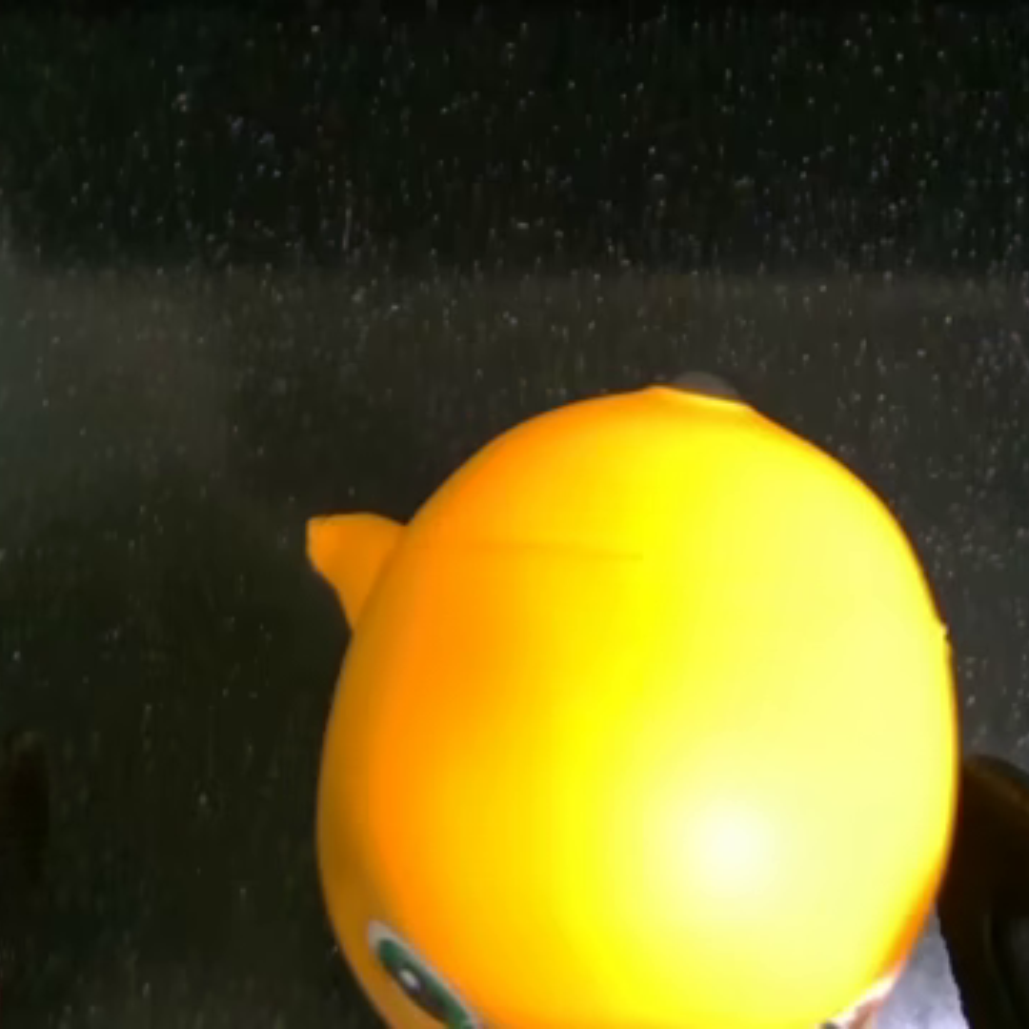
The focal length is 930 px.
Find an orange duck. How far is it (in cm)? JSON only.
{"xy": [647, 727], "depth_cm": 6.9}
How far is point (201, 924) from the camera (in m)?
0.198
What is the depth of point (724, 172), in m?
0.240
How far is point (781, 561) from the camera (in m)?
0.077
